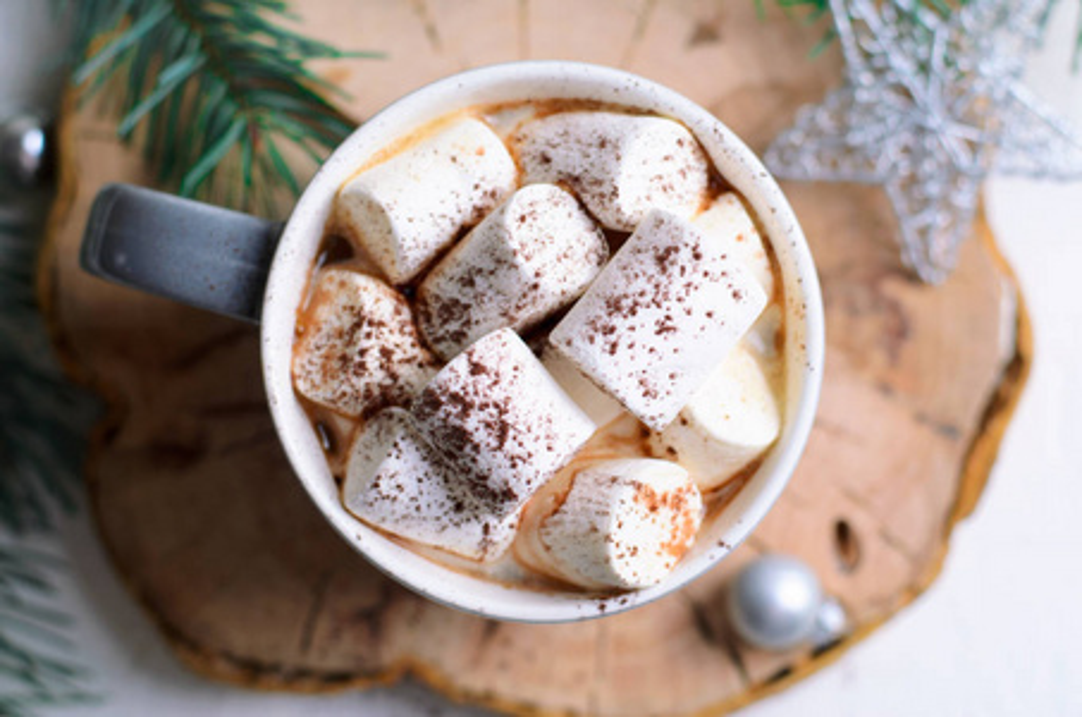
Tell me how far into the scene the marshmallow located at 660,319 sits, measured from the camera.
About 10.0 inches from the camera.
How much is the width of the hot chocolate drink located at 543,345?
My estimate is 3.2 inches.
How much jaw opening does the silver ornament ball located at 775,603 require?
Roughly 0.8 inches.
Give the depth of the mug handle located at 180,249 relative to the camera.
That's 10.5 inches.
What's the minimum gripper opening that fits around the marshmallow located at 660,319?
I'd estimate 0.9 inches.
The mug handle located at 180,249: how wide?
Maybe 0.7 inches.
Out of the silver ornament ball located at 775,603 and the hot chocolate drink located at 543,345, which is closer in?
The hot chocolate drink.
